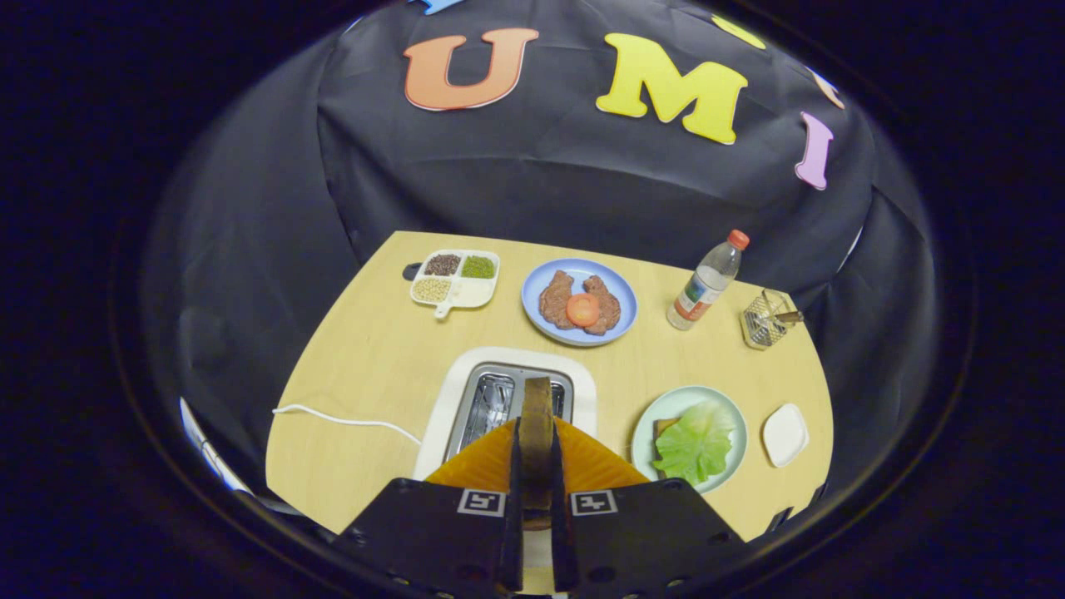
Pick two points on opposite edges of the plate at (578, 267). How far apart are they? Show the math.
Actual size ≈ 20.6 cm
Edge pixels: (521, 291), (636, 313)
Size in pixels = √((636 - 521)² + (313 - 291)²) = 117 px
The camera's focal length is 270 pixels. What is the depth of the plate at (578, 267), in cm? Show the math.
Depth = focal length × actual size / size in pixels = 270 × 20.6 / 117 = 47.5 cm
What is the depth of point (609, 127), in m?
0.467
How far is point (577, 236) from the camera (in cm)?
69.8
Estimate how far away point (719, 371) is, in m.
0.395
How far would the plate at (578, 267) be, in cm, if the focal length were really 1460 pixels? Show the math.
Depth = focal length × actual size / size in pixels = 1460 × 20.6 / 117 = 257.1 cm
